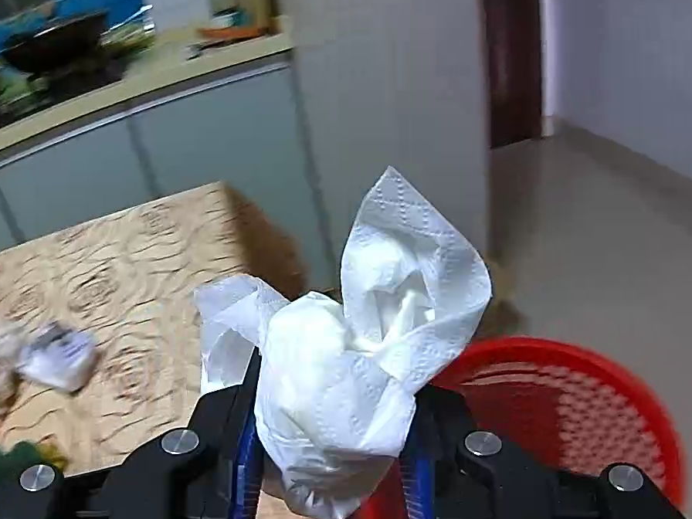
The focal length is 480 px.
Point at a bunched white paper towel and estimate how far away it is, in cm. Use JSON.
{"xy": [358, 372], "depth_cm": 7.5}
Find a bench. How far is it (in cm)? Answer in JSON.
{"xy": [151, 272], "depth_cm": 46.5}
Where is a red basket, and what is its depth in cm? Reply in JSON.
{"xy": [582, 412], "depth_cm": 30.1}
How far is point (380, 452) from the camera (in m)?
0.073
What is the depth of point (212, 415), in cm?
8.5
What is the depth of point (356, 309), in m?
0.086
